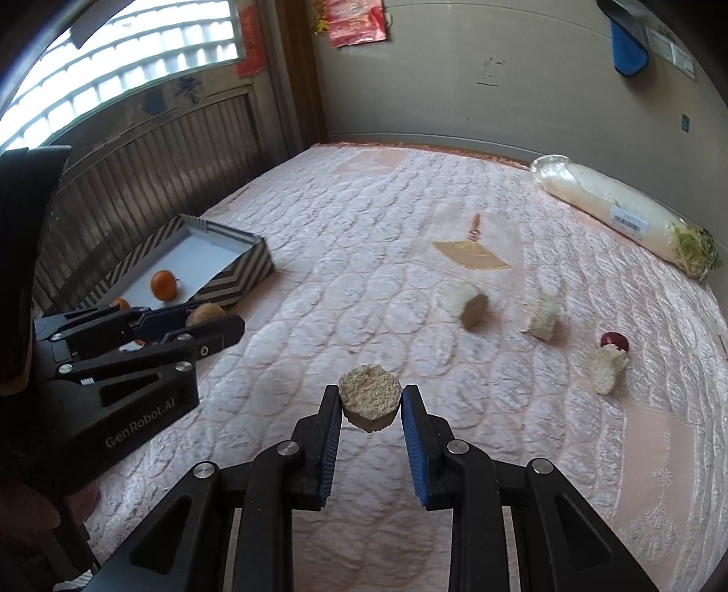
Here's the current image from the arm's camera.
Using depth, how far is point (496, 247) from point (508, 286)? A rough figure will do.
=> It comes to 2 inches.
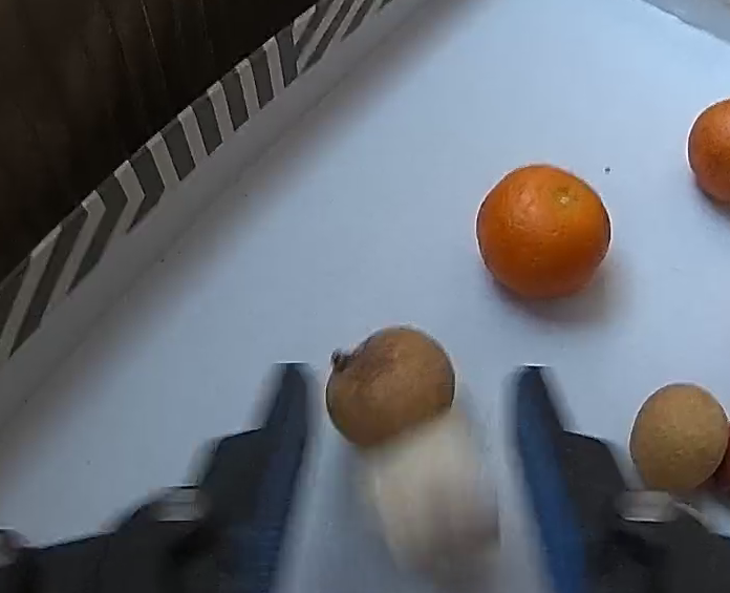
Using depth, how far is point (678, 91) from point (106, 489)? A rough figure will do.
=> It comes to 9 inches.
